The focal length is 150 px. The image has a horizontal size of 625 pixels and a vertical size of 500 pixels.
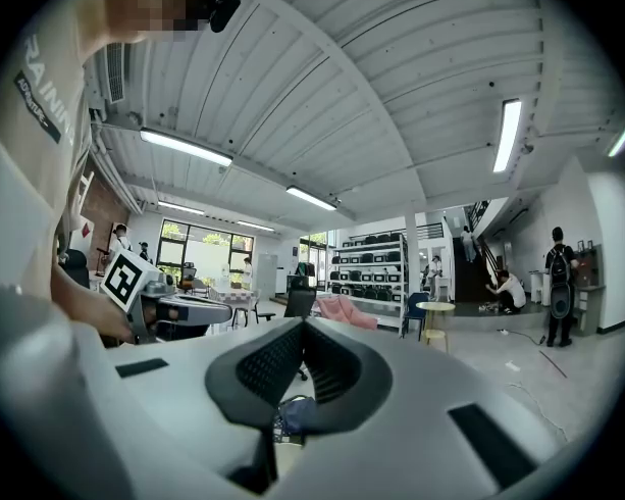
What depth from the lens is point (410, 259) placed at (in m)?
3.165

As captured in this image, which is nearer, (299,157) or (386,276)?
(299,157)

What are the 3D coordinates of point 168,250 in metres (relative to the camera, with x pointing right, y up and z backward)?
(-4.948, -0.070, -4.125)

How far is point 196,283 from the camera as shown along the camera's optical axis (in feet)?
12.362

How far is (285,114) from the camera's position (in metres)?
1.385

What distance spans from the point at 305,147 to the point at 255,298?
2.554 m

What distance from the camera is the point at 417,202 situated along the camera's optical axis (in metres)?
3.117

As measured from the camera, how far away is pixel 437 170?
79.62 inches

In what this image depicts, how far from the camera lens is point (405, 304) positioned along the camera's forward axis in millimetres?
2854

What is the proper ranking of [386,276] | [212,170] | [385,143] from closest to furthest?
[385,143]
[212,170]
[386,276]

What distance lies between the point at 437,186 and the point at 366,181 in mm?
1499

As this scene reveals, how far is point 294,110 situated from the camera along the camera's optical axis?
4.380 ft

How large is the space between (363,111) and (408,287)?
10.960 ft

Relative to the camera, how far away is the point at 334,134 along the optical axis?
1662mm

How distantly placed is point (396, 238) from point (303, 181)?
7.429ft

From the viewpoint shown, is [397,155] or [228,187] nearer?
[397,155]

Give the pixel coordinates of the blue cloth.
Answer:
[294, 414]

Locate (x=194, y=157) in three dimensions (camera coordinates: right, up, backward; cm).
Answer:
(-195.4, 151.8, -190.7)
